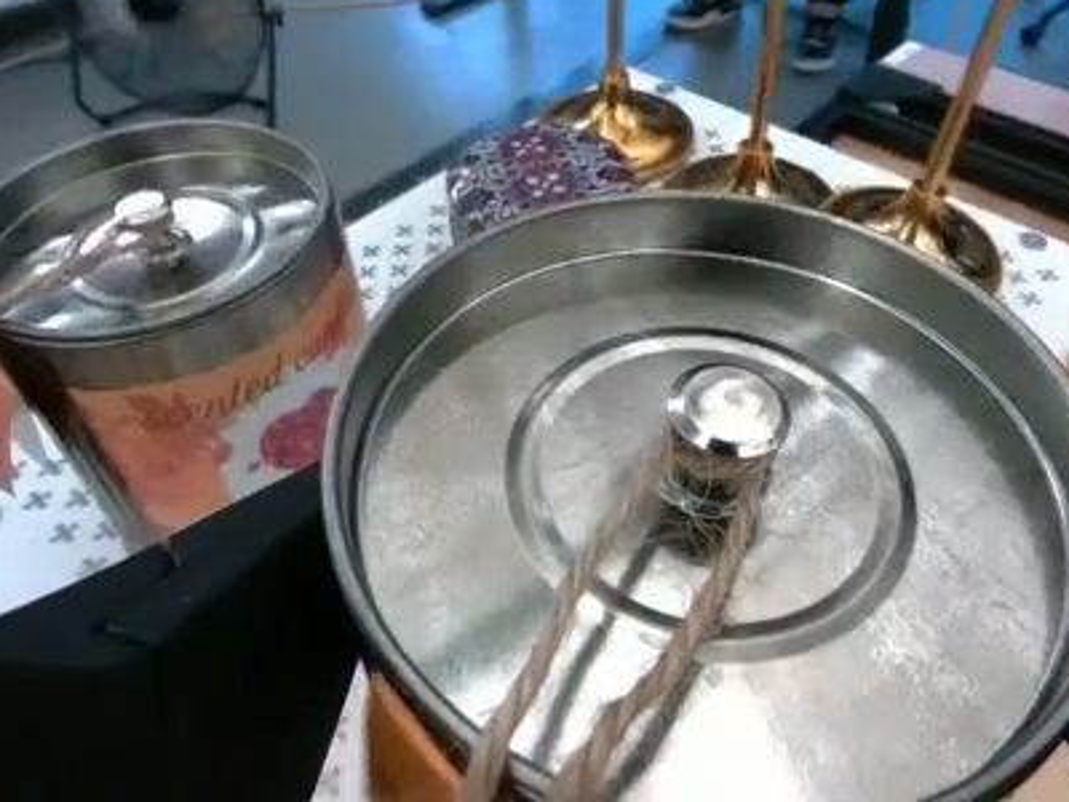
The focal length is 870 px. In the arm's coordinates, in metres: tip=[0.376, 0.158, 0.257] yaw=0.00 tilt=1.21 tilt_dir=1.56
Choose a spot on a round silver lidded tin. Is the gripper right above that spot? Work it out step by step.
Round silver lidded tin: pixel (730, 455)
Spot straight below the gripper: (684, 480)
Offset right in the image ≈ 0.002 m
Offset up in the image ≈ -0.013 m (as if seen from straight overhead; perspective puts the point's pixel above the landing spot)
Image right, in the arm's axes = (cos(yaw), sin(yaw)) = (cos(0.00), sin(0.00)) = (1.000, 0.000)
Image up, in the arm's axes = (-sin(yaw), cos(yaw)) = (0.000, 1.000)
Move = offset right × image right + offset up × image up = 0.002 × (1.000, 0.000) + (-0.013) × (0.000, 1.000) = (0.002, -0.013) m
New position = tip + move = (0.376, 0.158) + (0.002, -0.013) = (0.378, 0.145) m
Distance to move = √(0.002² + (-0.013)²) = 0.013 m
Lined up (within 0.02 m)? 0.013 < 0.02, so yes
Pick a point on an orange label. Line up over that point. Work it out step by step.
Orange label: pixel (164, 445)
Spot straight below the gripper: (684, 480)
Offset right in the image ≈ -0.098 m
Offset up in the image ≈ 0.046 m
Image right, in the arm's axes = (cos(yaw), sin(yaw)) = (cos(0.00), sin(0.00)) = (1.000, 0.000)
Image up, in the arm's axes = (-sin(yaw), cos(yaw)) = (0.000, 1.000)
Move = offset right × image right + offset up × image up = -0.098 × (1.000, 0.000) + 0.046 × (0.000, 1.000) = (-0.098, 0.046) m
New position = tip + move = (0.376, 0.158) + (-0.098, 0.046) = (0.278, 0.204) m
Distance to move = √((-0.098)² + 0.046²) = 0.108 m
Already lined up (within 0.02 m)? 0.108 ≥ 0.02, so no
